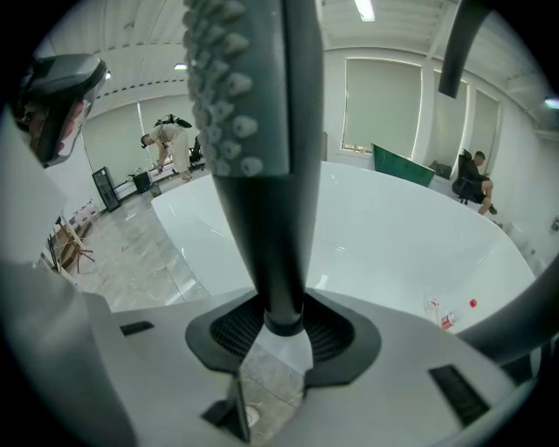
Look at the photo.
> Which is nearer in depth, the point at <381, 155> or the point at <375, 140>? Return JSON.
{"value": "point at <381, 155>"}
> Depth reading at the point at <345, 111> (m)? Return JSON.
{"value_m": 2.40}
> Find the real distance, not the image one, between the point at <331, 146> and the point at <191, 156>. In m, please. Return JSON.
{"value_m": 4.07}
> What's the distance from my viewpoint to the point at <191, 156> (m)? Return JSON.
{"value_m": 3.35}
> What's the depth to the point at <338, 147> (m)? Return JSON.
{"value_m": 2.93}
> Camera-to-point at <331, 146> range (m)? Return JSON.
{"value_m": 3.01}
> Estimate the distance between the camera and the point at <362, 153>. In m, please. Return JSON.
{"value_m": 2.67}
